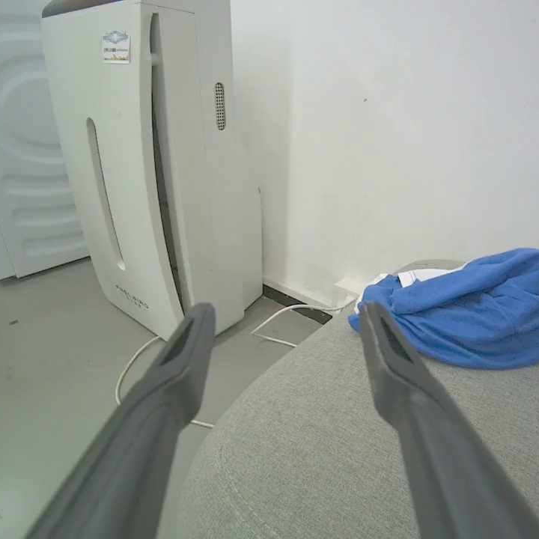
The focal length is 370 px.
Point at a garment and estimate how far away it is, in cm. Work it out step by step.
Location: (486, 317)
Edge pixels: (462, 266), (483, 367)
Size in pixels = √((483 - 462)² + (367 - 266)²) = 103 px
Physical size ≈ 9.5 cm
Distance = focal length × physical size / size in pixels = 370 × 9.5 / 103 = 34.1 cm
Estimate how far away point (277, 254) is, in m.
1.091
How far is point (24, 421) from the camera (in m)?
0.720
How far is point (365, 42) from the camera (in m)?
0.701
